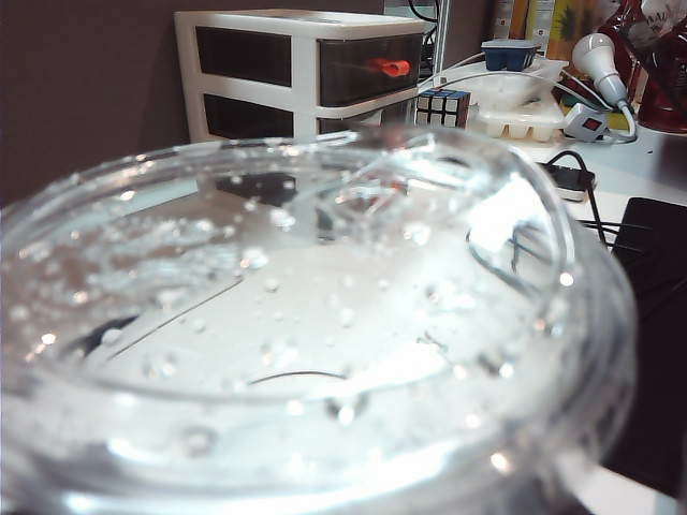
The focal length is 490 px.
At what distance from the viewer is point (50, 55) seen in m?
0.324

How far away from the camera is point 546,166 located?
1.773 feet

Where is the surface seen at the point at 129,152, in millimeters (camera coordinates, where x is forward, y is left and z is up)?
(391, 178, 85)

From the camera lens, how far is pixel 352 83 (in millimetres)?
343

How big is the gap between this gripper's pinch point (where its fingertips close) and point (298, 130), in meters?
0.291

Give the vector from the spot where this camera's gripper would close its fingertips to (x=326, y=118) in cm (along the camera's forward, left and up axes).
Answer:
(24.6, 0.9, 13.6)

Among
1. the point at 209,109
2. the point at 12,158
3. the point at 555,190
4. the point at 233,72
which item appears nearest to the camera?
the point at 12,158

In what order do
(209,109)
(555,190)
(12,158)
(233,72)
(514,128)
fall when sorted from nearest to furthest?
(12,158) → (233,72) → (209,109) → (555,190) → (514,128)

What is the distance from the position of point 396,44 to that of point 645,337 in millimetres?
260

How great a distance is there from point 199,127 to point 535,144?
0.442 m

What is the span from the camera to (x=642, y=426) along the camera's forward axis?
22.3cm

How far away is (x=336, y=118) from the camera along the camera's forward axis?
343 millimetres

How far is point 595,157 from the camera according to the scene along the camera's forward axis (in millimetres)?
608

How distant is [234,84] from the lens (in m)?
0.374

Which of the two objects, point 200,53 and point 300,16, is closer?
point 200,53

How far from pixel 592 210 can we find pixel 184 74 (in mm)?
380

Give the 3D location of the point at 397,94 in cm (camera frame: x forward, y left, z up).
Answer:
(38.7, -3.6, 13.0)

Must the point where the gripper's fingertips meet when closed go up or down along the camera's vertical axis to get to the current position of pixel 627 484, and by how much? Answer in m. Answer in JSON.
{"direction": "down", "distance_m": 0.055}

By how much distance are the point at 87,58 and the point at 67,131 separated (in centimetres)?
5.3

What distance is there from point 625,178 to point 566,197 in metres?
0.112

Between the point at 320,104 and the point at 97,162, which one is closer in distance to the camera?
the point at 320,104

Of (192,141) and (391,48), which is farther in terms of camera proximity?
(192,141)

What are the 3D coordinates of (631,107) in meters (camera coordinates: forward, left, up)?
(0.735, -0.419, 0.227)

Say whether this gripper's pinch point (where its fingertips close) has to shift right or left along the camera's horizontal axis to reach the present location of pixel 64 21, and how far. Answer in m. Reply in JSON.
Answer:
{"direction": "left", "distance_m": 0.182}

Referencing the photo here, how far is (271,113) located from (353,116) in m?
0.063

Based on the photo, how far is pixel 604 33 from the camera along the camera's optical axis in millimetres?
807

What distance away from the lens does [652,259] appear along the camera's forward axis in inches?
14.43
